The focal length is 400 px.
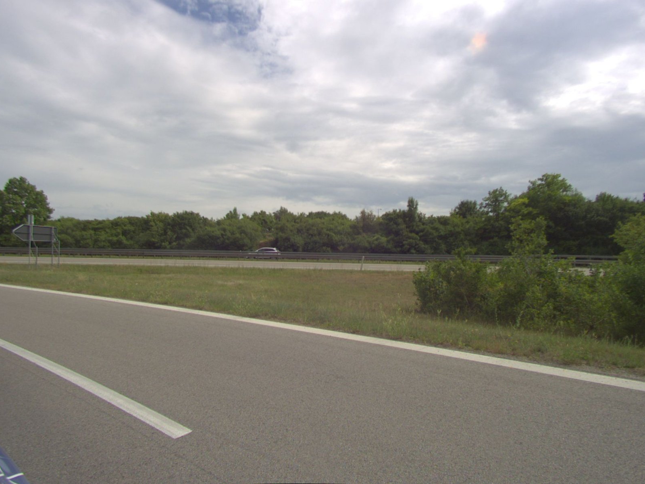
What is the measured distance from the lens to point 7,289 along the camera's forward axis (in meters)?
13.6

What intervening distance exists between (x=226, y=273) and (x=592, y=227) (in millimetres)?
52126

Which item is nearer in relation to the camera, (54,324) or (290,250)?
(54,324)

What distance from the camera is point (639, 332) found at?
10025 mm

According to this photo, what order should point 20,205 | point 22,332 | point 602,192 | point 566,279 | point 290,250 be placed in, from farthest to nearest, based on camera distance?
1. point 602,192
2. point 20,205
3. point 290,250
4. point 566,279
5. point 22,332

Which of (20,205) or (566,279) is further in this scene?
(20,205)

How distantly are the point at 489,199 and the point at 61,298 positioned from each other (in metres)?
60.3

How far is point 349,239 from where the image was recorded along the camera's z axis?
6039 centimetres

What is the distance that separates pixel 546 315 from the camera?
475 inches

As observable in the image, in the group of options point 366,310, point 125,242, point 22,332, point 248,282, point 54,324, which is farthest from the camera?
point 125,242

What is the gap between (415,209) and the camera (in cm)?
6156

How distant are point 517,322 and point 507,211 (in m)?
57.6

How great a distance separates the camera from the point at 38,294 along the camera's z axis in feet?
39.6

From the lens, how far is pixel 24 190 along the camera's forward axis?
63943 mm

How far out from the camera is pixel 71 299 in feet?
36.3

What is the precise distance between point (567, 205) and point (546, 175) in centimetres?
498

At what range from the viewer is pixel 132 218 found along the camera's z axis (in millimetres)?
67581

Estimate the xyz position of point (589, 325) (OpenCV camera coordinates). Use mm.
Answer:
(7198, 2193, 11298)

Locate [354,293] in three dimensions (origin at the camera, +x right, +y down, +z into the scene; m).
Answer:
(1.53, 2.46, 19.97)

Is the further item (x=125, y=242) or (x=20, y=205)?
(x=20, y=205)

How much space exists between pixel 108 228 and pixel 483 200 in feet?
191

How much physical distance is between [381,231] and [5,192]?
6235cm

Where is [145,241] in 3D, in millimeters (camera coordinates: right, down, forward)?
(-26571, -109, 58939)
